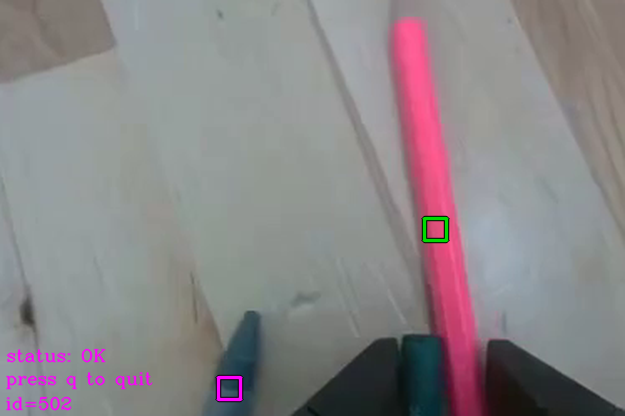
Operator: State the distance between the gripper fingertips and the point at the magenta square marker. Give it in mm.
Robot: 41
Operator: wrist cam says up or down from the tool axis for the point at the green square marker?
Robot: up
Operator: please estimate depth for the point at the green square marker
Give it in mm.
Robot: 110
